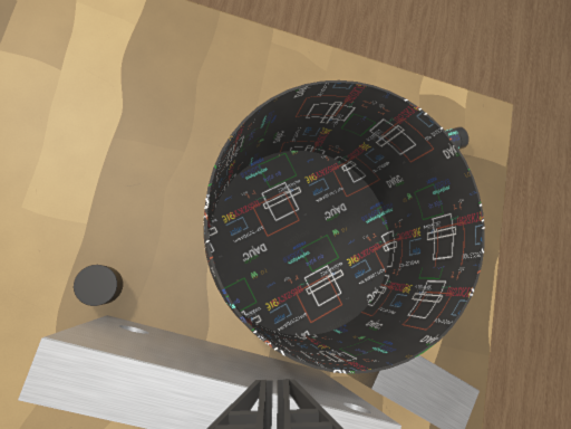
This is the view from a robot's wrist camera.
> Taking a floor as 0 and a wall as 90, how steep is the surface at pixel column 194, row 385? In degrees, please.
0
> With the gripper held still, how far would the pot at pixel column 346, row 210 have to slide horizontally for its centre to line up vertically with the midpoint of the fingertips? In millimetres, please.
80
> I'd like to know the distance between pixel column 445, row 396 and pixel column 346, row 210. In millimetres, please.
136
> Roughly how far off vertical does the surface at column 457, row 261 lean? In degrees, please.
0
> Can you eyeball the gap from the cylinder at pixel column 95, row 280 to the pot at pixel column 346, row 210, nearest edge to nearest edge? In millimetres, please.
55
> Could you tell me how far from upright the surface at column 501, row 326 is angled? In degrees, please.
90
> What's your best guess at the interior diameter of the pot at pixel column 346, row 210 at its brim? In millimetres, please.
141
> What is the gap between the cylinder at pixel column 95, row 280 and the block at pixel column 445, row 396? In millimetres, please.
161
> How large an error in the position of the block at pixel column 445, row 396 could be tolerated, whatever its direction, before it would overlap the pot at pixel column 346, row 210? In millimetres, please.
8
